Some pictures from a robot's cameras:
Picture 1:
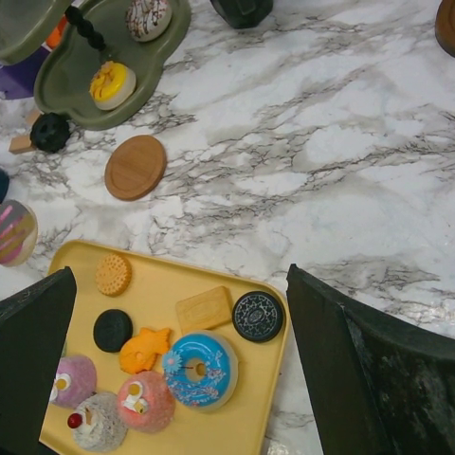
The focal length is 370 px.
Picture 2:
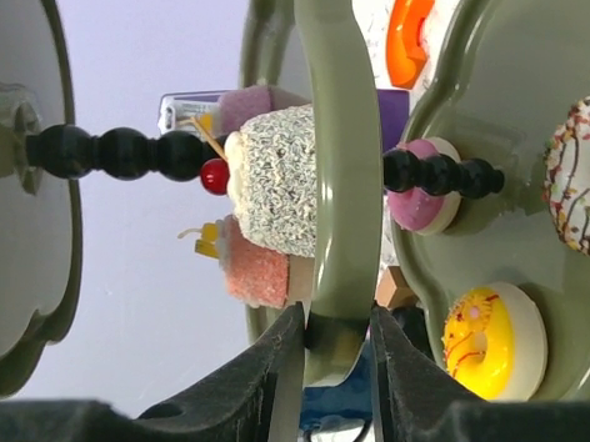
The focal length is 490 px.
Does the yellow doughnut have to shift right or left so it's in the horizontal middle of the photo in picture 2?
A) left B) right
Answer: A
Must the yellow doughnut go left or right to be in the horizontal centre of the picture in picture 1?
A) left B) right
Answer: B
